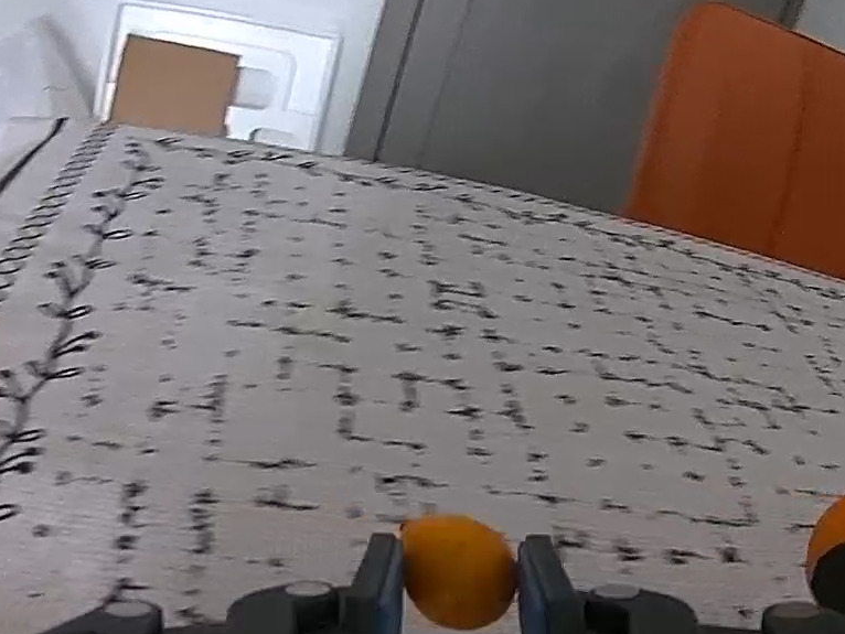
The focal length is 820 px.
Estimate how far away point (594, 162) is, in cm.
179.2
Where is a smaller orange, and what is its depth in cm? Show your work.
Pixel: (460, 573)
Endpoints: (454, 515), (463, 630)
Apparent span = sqrt((463 - 454)^2 + (630 - 515)^2) = 115 px
Real span ≈ 2.1 cm
Depth = focal length * real span / apparent span = 820 * 2.1 / 115 = 15.0 cm
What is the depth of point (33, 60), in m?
1.28
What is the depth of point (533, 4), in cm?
157.0
